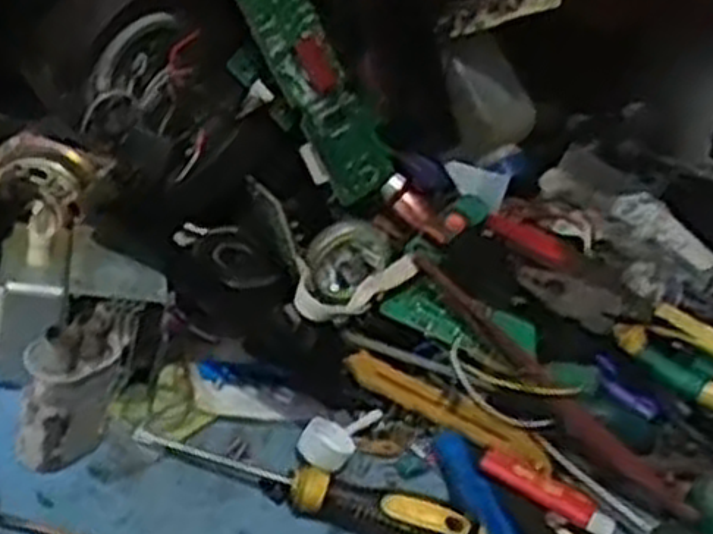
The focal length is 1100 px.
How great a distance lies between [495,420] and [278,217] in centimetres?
18.9

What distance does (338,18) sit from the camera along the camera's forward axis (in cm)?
81.9

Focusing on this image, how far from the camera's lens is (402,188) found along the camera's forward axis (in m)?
0.80

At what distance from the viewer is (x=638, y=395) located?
30.40 inches

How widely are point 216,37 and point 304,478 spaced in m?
0.38

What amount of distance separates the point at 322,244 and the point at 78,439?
8.34 inches

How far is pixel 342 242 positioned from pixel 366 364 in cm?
8.1

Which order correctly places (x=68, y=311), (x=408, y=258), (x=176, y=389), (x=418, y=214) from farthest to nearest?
(x=418, y=214) → (x=408, y=258) → (x=176, y=389) → (x=68, y=311)

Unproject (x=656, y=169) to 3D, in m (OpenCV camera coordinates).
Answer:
(0.249, -0.082, 0.939)

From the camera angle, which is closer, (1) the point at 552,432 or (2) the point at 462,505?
(2) the point at 462,505

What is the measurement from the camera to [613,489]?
0.70 m

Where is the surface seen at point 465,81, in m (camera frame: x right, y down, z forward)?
(0.090, -0.153, 0.912)

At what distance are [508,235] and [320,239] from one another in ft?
0.65

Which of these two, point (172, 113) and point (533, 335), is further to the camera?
point (172, 113)

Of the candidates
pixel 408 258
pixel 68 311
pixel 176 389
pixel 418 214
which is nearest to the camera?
pixel 68 311

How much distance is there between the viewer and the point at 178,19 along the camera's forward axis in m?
0.83

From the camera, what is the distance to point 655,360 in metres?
0.78

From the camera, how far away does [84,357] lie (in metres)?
0.56

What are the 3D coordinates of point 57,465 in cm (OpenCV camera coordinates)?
(-15.9, 10.7, 57.9)

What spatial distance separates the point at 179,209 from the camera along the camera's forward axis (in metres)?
0.78

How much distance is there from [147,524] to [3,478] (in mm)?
80

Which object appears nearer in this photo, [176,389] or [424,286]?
[176,389]

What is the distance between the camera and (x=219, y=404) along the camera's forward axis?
2.162 ft
